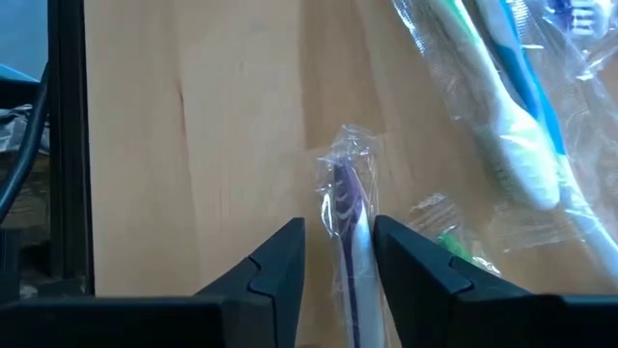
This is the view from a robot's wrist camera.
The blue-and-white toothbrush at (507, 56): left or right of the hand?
right
